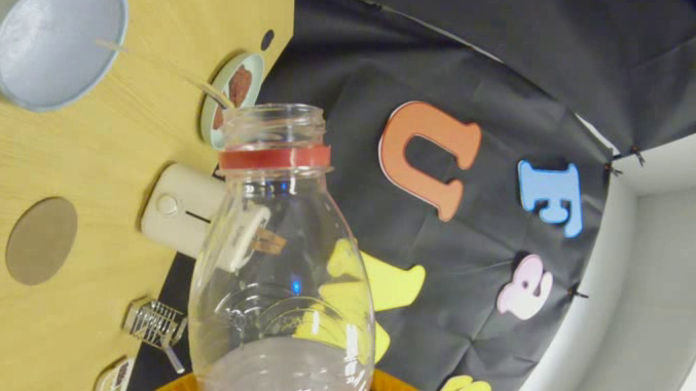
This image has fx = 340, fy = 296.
Say which is nearer to the lens: the point at x=179, y=110 or the uncapped bottle near x=282, y=297.
the uncapped bottle near x=282, y=297
State how much farther from the camera the point at x=433, y=211 is than the point at x=294, y=229. I need it in millimeters.
859 mm
How far from the camera would you say the point at x=157, y=10 is? I need it in millimeters.
312 mm
distance camera the point at x=450, y=312
I need it in millimeters.
946 mm
camera to the point at x=171, y=302 distance pls
I need it in millimeters.
727 mm
Judge whether the point at x=462, y=246 lies more than 1500 mm away from the camera. Reply YES or NO.
NO
If you stretched a string from the uncapped bottle near x=282, y=297 straight to the point at x=157, y=10, how long would it be? I need it in millimeters.
434 mm
